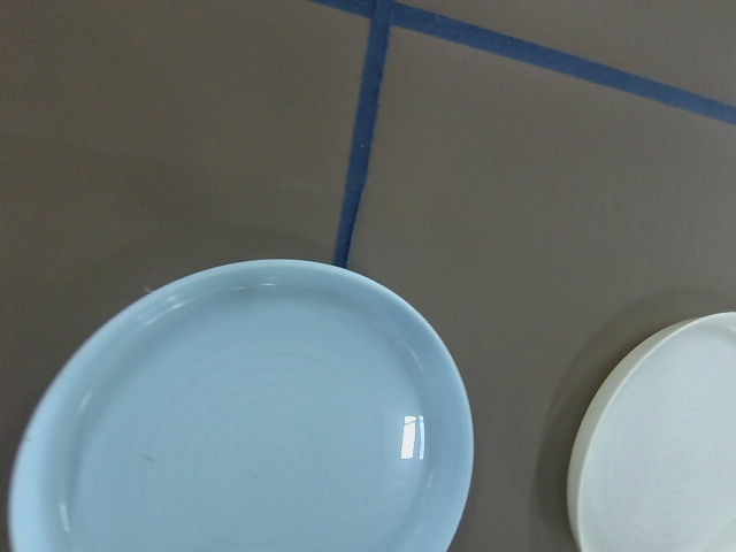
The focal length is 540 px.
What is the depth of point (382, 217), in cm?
24.7
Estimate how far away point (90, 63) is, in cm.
20.3
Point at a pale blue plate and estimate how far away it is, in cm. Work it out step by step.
Location: (271, 405)
Edges: (39, 405), (468, 405)
Span in pixels = 468 - 39 = 429 px
Real span ~ 17.4 cm
Depth = focal length * real span / span in pixels = 540 * 17.4 / 429 = 21.9 cm
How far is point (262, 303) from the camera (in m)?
0.221
